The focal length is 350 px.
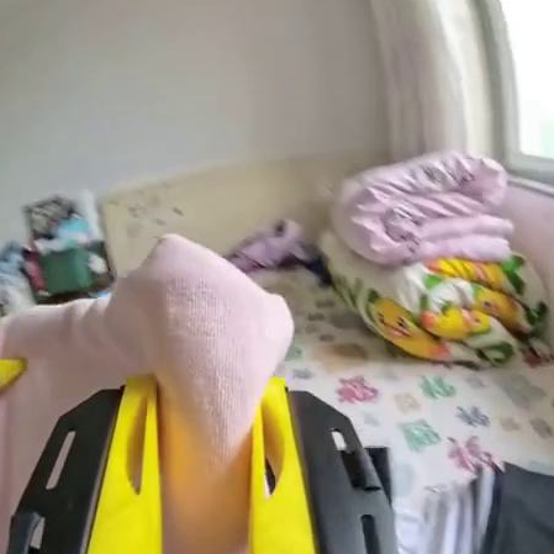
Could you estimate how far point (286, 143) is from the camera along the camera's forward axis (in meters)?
3.063

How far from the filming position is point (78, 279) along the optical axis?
109.42 inches

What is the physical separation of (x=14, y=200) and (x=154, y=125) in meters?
1.626

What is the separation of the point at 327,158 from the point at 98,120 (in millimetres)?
2048

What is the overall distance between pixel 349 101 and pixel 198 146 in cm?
134.6

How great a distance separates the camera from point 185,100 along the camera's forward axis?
294.9 cm

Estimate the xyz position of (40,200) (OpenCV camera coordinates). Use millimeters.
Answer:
(-2253, -910, 3038)

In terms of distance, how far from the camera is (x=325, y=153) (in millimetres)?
3085

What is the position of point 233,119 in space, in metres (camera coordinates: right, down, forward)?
(-0.320, -1.382, 3.004)

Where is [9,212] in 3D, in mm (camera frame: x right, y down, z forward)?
(-2663, -863, 3031)

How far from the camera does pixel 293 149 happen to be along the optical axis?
3.077 m

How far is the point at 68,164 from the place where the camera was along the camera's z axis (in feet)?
9.832

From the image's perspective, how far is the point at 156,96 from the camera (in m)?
2.923

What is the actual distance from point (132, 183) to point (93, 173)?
408mm

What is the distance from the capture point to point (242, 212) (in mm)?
3145

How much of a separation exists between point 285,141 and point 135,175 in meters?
1.346

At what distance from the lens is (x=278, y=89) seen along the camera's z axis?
9.685ft
